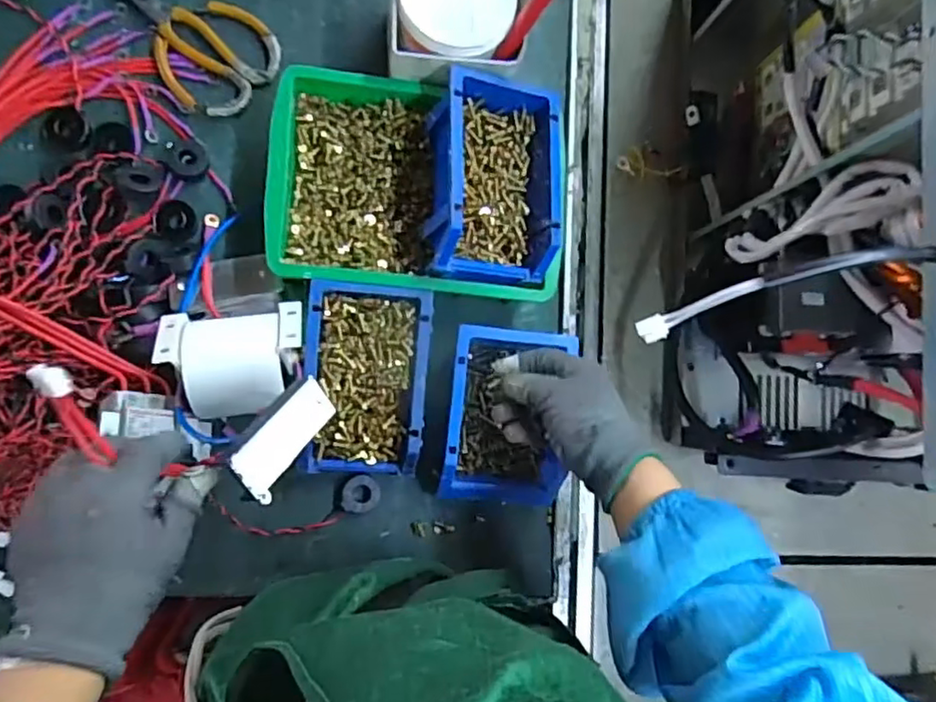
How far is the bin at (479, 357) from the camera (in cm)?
57.1
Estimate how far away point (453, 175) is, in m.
0.50
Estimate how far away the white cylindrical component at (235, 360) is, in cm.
51.7
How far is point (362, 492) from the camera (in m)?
0.57
